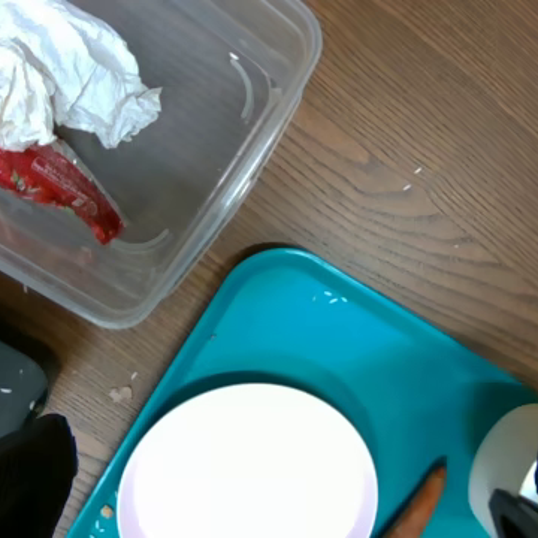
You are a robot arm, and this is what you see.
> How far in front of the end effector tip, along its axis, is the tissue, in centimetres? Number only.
22.5
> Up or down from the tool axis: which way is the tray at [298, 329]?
down
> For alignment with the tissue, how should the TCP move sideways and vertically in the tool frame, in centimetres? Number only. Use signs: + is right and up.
[-14.8, 5.9]
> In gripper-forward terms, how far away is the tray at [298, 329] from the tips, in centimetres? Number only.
23.2
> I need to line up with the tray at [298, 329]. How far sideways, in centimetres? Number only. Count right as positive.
-0.7
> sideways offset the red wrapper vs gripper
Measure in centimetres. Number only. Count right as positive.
-16.2
